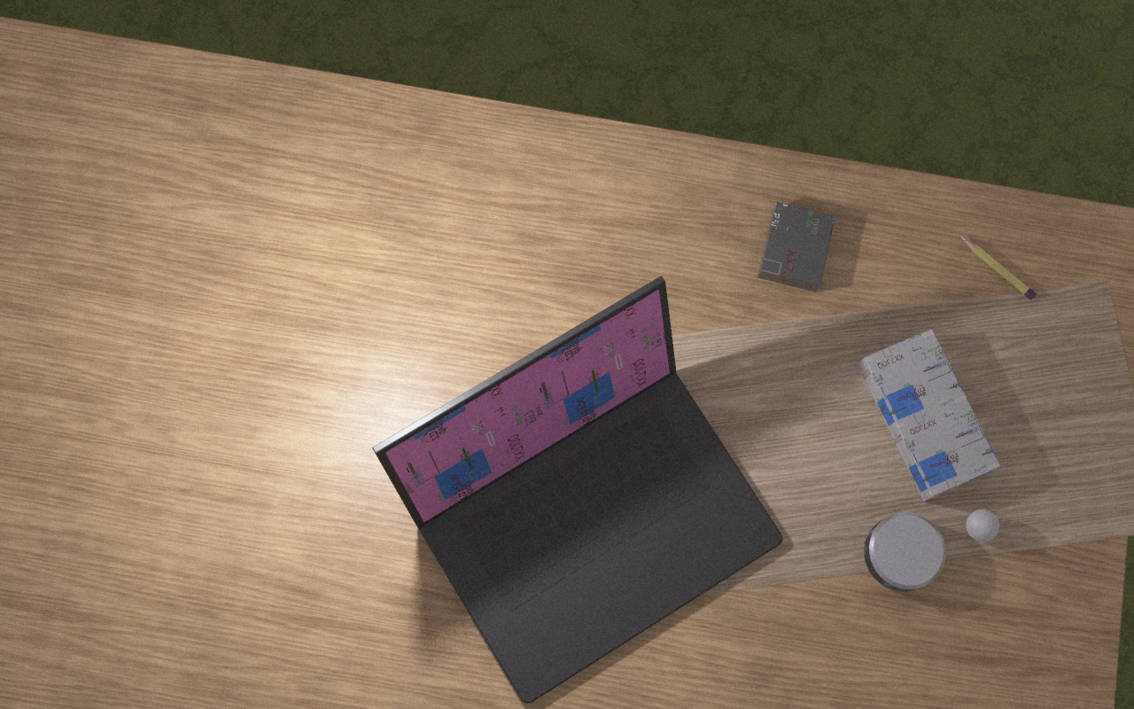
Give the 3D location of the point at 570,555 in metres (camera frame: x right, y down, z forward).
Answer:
(0.003, 0.222, 1.678)

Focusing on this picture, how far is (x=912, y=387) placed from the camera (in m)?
1.710

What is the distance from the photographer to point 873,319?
1.766 metres

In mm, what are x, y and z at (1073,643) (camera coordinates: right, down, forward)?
(563, 322, 1685)

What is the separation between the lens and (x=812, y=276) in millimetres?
1747

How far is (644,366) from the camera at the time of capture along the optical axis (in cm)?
167.3

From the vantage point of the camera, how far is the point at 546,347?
1528 mm

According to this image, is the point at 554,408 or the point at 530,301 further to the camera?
the point at 530,301

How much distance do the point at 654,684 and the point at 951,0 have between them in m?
1.432

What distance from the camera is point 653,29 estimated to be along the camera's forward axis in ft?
8.320

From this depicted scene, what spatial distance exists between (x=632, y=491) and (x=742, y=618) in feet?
0.609

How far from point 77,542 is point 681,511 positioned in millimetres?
671

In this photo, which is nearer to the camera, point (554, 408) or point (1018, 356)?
point (554, 408)

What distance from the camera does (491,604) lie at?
166.3 centimetres

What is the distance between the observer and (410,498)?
1.612 m

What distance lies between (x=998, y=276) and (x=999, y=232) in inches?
2.16

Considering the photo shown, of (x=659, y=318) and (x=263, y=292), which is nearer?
(x=659, y=318)
